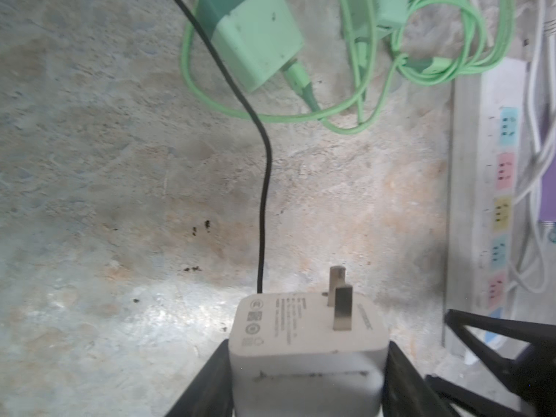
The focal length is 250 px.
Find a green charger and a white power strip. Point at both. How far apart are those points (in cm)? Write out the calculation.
Green charger: at (254, 32), depth ≈ 12.7 cm
White power strip: at (499, 188), depth ≈ 26.3 cm
Gap across the image ≈ 24.3 cm
Depth gap = 26.3 − 12.7 = 13.6 cm
Distance = √(gap across the image² + depth gap²) = √(24.3² + 13.6²) = 27.8 cm
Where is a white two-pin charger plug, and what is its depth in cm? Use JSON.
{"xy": [308, 330], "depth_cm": 8.0}
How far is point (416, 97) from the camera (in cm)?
22.9
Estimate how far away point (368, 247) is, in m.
0.221
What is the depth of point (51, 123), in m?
0.114
